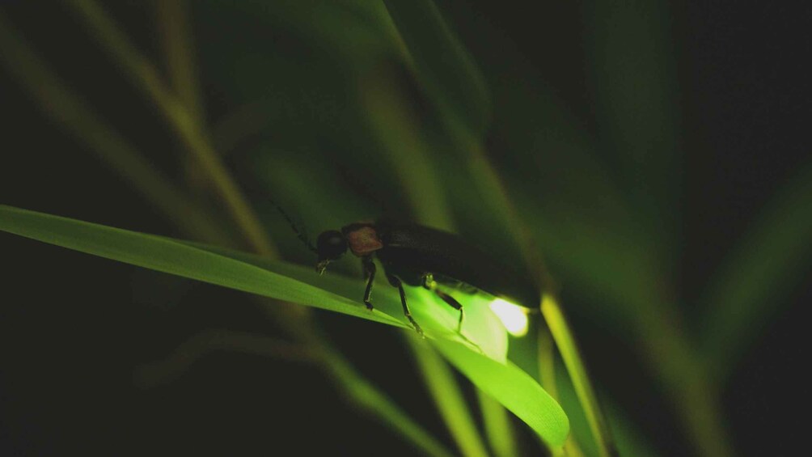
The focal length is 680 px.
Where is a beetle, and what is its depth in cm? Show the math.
Location: (423, 262)
Endpoints: (277, 206), (540, 291)
Size in the image = √((540 − 277)² + (291 − 206)²) = 276 px
Physical size ≈ 1.7 cm
Depth = focal length × physical size ÷ size in the image = 680 × 1.7 ÷ 276 = 4.2 cm
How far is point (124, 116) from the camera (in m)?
0.058
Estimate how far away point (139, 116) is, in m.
0.058
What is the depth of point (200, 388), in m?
0.053
